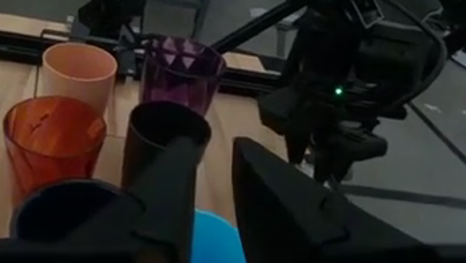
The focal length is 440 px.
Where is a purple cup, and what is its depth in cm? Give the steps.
Pixel: (187, 82)
Edge pixels: (145, 66), (219, 82)
Size in the image = sqrt((219 - 145)^2 + (82 - 66)^2) = 76 px
Physical size: about 7.9 cm
Distance from the camera = focal length * physical size / size in the image = 440 * 7.9 / 76 = 45.7 cm
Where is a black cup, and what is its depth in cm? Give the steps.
Pixel: (164, 122)
Edge pixels: (124, 150), (204, 117)
Size in the image = sqrt((204 - 124)^2 + (150 - 117)^2) = 87 px
Physical size: about 8.3 cm
Distance from the camera = focal length * physical size / size in the image = 440 * 8.3 / 87 = 42.0 cm
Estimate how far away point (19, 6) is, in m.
2.888
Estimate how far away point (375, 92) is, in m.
0.495
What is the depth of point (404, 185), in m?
2.238
